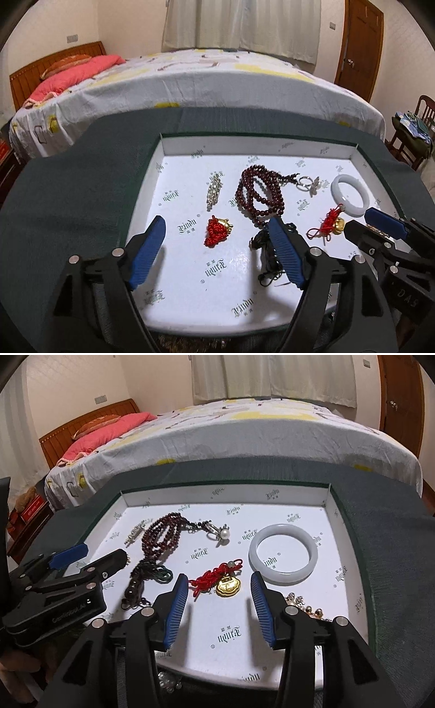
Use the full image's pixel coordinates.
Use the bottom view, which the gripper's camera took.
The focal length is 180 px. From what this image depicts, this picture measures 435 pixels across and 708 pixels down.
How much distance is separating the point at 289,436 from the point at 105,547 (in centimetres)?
44.6

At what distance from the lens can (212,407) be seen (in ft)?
3.07

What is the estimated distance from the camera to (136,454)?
1.681 feet

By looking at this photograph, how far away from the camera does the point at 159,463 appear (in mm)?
497

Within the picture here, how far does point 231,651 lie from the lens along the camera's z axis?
0.11 metres

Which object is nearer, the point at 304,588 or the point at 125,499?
the point at 304,588

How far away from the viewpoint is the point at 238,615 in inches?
5.12

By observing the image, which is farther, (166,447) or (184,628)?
(166,447)

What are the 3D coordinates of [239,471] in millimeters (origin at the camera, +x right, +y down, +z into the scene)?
(45, -124, 345)

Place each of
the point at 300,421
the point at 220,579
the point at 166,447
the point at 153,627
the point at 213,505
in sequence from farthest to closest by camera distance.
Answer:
the point at 166,447 → the point at 300,421 → the point at 213,505 → the point at 220,579 → the point at 153,627

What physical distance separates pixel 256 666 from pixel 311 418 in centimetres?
52.5

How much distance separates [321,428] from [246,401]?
1206 mm

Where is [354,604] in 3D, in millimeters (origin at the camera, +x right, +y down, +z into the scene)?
(112, 59, 100)

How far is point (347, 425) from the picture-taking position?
1.017 ft

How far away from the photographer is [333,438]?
1.027 feet

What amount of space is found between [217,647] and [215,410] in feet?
3.26

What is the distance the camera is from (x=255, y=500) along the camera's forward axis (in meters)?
0.22
